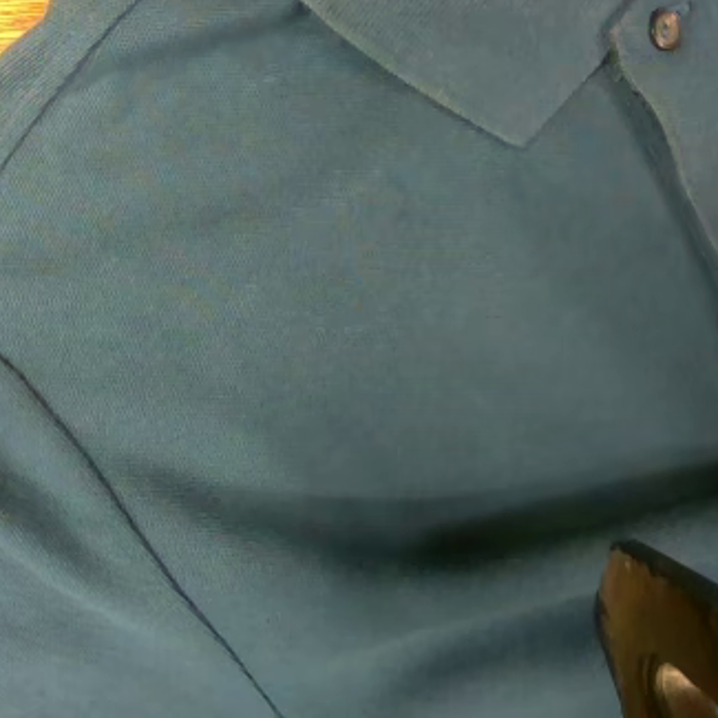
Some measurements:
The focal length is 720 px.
[request] How should the jaws travel relative to themselves to get to the collar at pixel (x=473, y=3)?
[reply] 5.6 cm right, 6.5 cm up, 13.0 cm forward.
[request] Determine the left-right offset of the shirt at pixel (x=332, y=321) from the fingertips.
[reply] 2.1 cm right.
[request] Ignoring left-right and up-down, how far ahead of the fingers along the tool axis is the shirt at pixel (x=332, y=321)?
[reply] About 10.8 cm.
